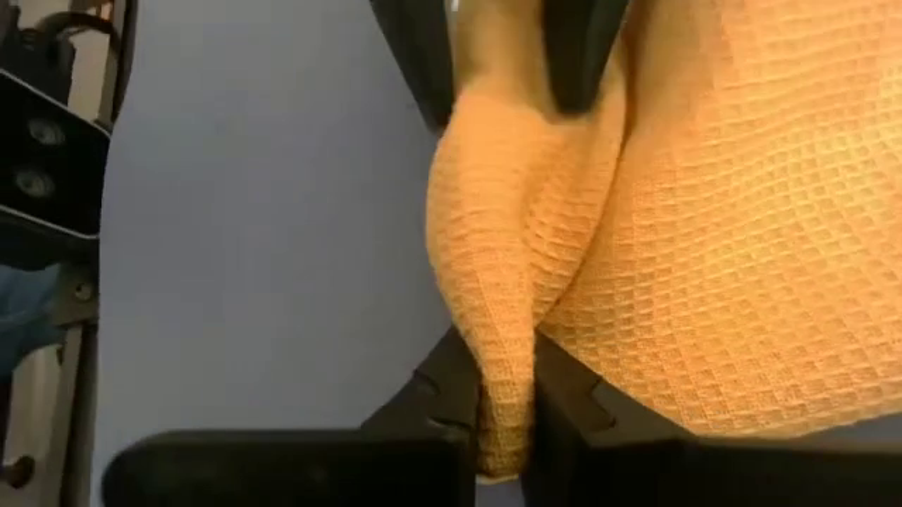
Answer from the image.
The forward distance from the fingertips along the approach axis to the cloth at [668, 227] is 0.007 metres.
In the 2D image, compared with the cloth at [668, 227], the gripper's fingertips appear lower.
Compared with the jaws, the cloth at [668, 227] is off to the right.
